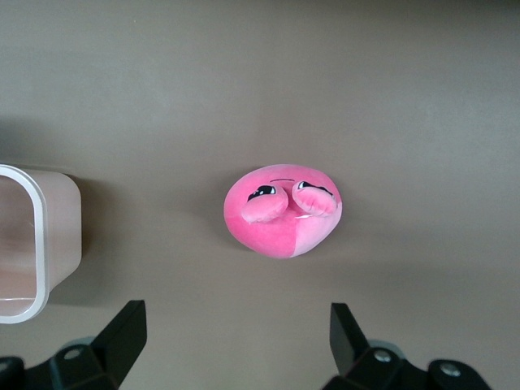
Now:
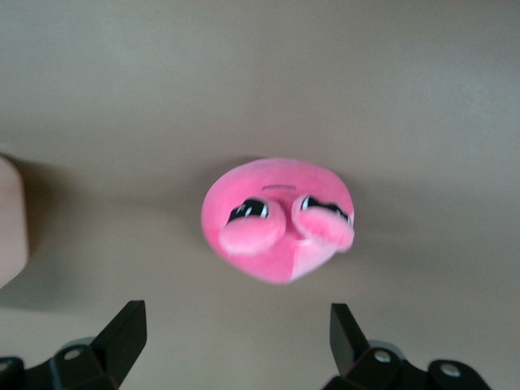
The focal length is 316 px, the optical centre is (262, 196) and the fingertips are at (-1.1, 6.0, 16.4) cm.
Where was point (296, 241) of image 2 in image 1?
[297, 217]
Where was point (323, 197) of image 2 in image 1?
[315, 184]
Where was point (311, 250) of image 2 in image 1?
[309, 223]
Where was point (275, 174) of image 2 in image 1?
[279, 171]
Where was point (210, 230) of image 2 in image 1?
[232, 218]
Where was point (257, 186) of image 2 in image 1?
[266, 180]
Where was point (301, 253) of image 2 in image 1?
[301, 224]
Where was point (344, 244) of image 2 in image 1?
[331, 212]
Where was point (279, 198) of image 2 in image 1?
[282, 186]
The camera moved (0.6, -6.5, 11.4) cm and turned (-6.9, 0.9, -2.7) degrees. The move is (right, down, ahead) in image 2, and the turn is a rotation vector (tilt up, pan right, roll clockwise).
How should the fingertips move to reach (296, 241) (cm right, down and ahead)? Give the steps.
Same point in image 1: (297, 217)
Lens distortion: small
Corrected for the turn = (297, 217) rotated by (6.9, -0.9, 2.7) degrees = (292, 180)
Parallax in y = 180 - 241 = -61 px
Pixels from centre = 180 - 196 = -16 px
Depth = (focal length * move down - pixels from centre * move ahead) / parallax = (316 * (-6.5) - (-16) * 11.4) / (-61) = (-2054 - (-182.4)) / (-61) = -1871.6 / (-61) = 30.7 cm
Right of the camera = (x - centre x) * depth / focal length = (296 - 262) * 30.7 / 316 = 3.3 cm
Down from the camera = (y - centre y) * depth / focal length = (241 - 196) * 30.7 / 316 = 4.4 cm
From the fingertips = (right, down, depth) - fingertips = (3.3, 4.4, 30.7) - (-1.1, 6.0, 16.4) = (4.4, -1.6, 14.3) cm
Is that point where the fingertips would close? no
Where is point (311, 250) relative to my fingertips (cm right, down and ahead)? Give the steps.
Same point in image 1: (309, 223)
Lens distortion: small
Corrected for the turn = (309, 223) rotated by (6.9, -0.9, 2.7) degrees = (303, 187)
Parallax in y = 187 - 250 = -63 px
Pixels from centre = 187 - 196 = -9 px
Depth = (focal length * move down - pixels from centre * move ahead) / parallax = (316 * (-6.5) - (-9) * 11.4) / (-63) = (-2054 - (-102.6)) / (-63) = -1951.4 / (-63) = 31.0 cm
Right of the camera = (x - centre x) * depth / focal length = (311 - 262) * 31.0 / 316 = 4.8 cm
Down from the camera = (y - centre y) * depth / focal length = (250 - 196) * 31.0 / 316 = 5.3 cm
From the fingertips = (right, down, depth) - fingertips = (4.8, 5.3, 31.0) - (-1.1, 6.0, 16.4) = (5.9, -0.7, 14.6) cm
Is that point where the fingertips would close? no
